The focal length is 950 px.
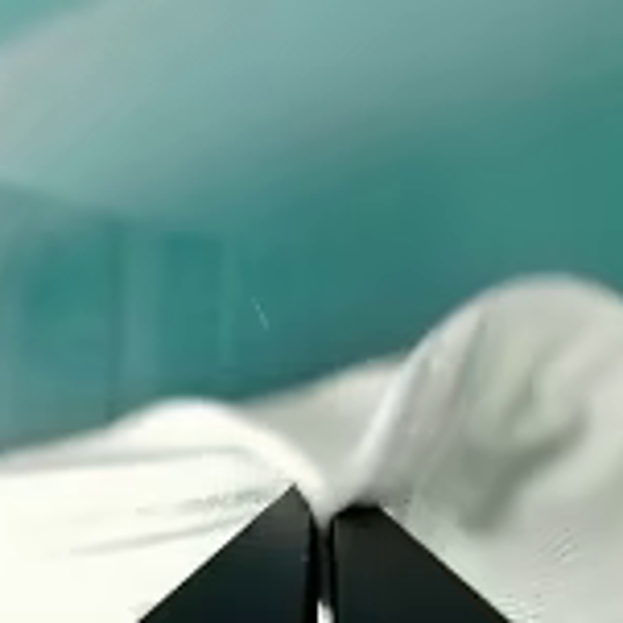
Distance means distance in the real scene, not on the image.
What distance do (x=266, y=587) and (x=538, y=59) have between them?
0.187 m

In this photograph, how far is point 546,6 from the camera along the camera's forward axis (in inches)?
10.24

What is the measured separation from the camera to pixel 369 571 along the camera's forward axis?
0.402 feet

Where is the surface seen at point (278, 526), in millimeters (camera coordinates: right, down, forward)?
(-5, 32, 138)

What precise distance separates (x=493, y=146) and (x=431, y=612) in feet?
0.579

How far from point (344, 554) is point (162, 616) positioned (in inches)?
1.19

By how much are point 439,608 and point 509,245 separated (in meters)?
0.159

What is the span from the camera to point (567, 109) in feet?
0.830

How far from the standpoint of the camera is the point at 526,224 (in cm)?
25.5

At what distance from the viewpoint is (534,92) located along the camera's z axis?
10.20 inches

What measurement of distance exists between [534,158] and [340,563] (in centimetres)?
15.9

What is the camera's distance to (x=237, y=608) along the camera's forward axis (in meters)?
0.112

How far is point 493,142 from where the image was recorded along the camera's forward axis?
0.264 m

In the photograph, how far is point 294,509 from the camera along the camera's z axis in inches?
5.71

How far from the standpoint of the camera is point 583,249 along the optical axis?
245mm

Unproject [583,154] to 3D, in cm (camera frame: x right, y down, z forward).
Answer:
(7.0, -4.0, 24.9)

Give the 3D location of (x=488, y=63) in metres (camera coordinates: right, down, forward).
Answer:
(0.049, -0.069, 0.268)
